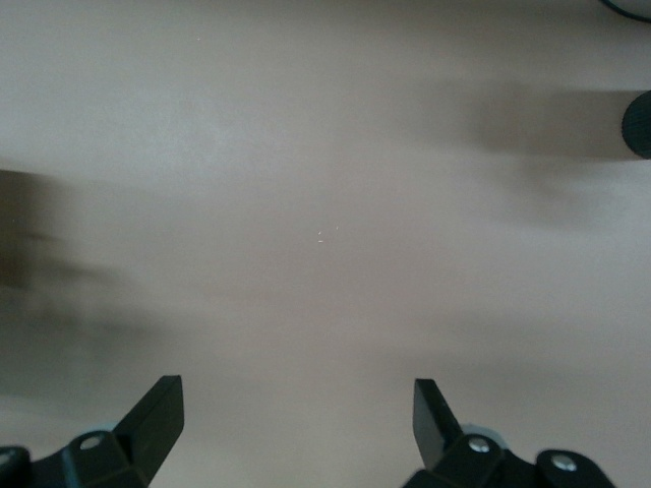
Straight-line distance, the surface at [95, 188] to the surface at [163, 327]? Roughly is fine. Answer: Roughly 24 cm in a straight line.
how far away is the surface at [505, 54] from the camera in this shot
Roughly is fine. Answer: 55 cm or so.
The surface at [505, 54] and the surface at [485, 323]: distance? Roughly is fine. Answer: approx 39 cm
